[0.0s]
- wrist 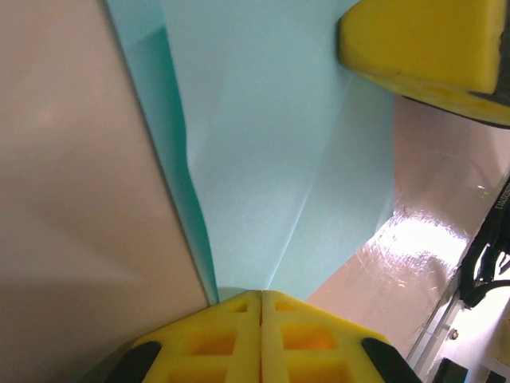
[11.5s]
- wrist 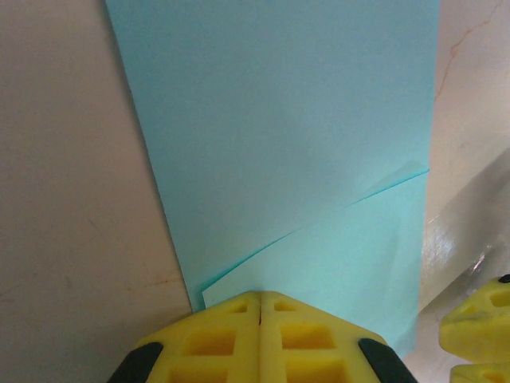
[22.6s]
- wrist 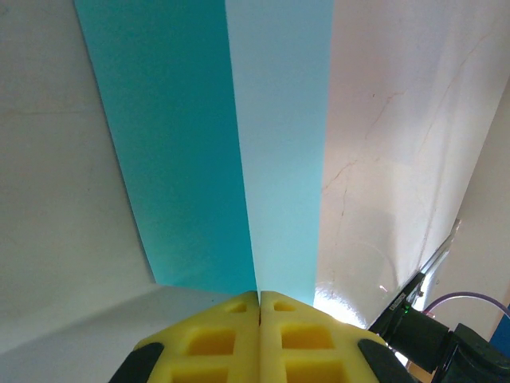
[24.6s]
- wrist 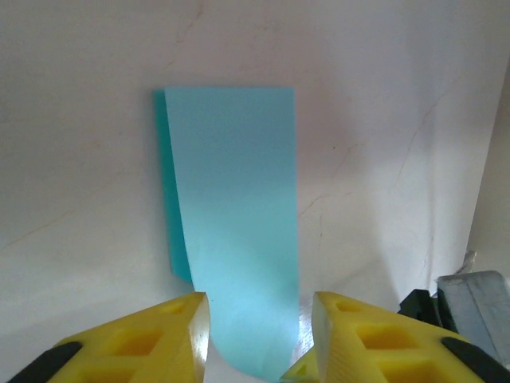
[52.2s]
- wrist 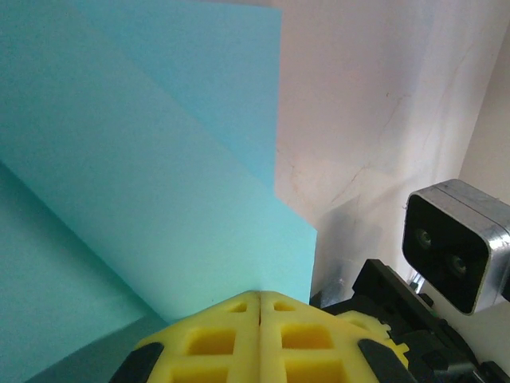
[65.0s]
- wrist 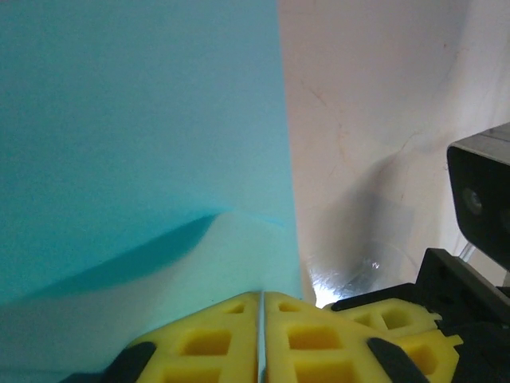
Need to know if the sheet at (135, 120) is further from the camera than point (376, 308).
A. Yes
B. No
B.
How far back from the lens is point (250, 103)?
3 inches
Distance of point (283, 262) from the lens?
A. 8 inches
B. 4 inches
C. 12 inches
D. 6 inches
B.
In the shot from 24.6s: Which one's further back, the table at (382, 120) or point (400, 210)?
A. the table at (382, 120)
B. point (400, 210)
B.
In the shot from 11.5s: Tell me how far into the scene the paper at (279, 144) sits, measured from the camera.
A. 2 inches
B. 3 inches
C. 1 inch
B.
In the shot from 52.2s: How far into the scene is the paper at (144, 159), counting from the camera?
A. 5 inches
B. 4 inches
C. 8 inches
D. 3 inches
D.
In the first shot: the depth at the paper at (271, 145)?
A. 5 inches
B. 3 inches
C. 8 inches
B.
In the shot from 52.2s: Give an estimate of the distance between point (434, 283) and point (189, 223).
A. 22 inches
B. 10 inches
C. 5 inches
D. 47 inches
C.
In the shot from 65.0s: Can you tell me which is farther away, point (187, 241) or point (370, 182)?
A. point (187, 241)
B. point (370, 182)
B.
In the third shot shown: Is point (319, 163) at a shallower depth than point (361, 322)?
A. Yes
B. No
A.
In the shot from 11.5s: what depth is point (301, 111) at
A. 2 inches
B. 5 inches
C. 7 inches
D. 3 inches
D.
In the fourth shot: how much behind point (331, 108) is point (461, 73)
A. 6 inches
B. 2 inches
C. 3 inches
A.
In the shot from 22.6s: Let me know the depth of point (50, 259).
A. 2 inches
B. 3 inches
B.
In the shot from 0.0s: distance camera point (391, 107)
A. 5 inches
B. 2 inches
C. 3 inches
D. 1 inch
A.
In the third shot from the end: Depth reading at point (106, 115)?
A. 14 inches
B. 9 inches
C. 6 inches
C.
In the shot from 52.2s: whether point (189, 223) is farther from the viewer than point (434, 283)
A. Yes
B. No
B.
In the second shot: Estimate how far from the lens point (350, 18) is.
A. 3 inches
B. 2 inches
A.
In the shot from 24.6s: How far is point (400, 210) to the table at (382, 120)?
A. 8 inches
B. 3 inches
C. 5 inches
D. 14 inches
C.
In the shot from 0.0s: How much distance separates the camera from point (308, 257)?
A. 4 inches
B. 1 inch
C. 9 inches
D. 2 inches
A.
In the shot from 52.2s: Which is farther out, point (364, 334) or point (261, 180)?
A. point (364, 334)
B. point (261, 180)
B.
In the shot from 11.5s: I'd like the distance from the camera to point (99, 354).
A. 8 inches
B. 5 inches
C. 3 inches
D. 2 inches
C.
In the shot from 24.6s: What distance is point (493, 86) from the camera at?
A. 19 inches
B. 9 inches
A.
